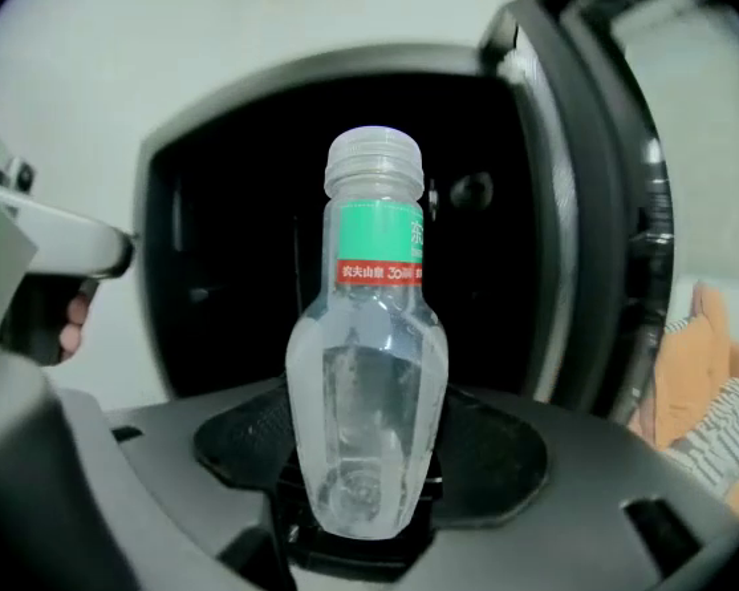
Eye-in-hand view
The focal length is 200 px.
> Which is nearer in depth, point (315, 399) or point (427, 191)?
point (315, 399)
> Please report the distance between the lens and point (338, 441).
64 mm
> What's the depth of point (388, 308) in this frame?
67 mm
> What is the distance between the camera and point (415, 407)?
63 mm
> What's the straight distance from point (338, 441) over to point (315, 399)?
19 mm
